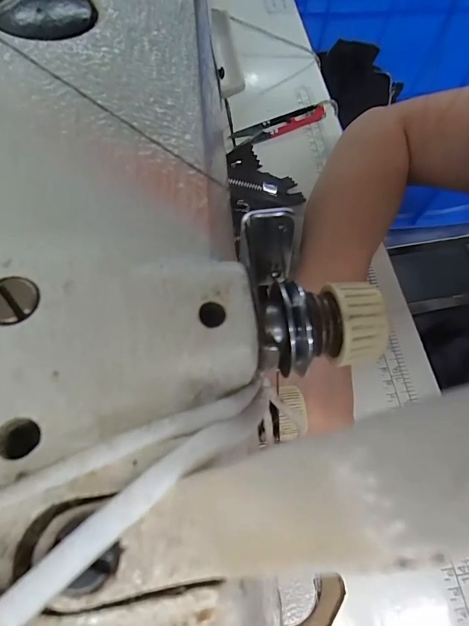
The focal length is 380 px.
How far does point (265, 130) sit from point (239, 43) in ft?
0.395

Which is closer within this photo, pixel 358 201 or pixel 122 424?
pixel 122 424

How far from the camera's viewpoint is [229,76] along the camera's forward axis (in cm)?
30.3

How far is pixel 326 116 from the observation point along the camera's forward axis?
1.271 ft

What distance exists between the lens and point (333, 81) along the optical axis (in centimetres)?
62.6

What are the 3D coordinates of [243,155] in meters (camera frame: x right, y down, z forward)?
(0.008, -0.141, 0.335)

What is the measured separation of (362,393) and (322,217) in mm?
134

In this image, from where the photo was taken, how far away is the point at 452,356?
0.477m

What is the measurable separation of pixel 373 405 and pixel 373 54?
62.8cm

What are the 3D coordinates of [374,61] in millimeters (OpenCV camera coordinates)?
(237, -423, 633)

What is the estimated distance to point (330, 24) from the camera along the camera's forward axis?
2.144 ft

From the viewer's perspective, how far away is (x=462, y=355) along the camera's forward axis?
18.56 inches

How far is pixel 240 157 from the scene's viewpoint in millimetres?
335

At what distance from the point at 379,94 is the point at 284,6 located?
26.1 centimetres

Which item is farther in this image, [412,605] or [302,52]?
[302,52]

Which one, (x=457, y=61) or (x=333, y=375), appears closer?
(x=333, y=375)

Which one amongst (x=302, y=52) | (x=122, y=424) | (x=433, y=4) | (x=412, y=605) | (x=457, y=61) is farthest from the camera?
(x=457, y=61)

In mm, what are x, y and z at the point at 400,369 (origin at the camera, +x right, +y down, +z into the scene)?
(124, 42, 281)

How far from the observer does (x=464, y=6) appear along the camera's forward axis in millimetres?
671

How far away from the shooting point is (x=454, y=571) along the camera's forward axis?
22.7cm

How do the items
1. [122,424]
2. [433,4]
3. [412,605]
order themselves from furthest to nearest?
[433,4] → [412,605] → [122,424]

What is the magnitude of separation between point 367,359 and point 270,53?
36.7 cm

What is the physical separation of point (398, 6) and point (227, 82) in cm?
57.1
